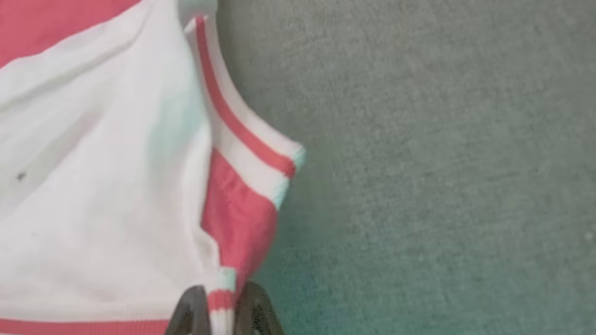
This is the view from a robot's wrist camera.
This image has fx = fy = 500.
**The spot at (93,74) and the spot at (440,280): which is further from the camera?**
spot at (93,74)

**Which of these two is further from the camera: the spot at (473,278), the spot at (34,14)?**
spot at (34,14)

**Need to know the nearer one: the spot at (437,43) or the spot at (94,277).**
spot at (94,277)

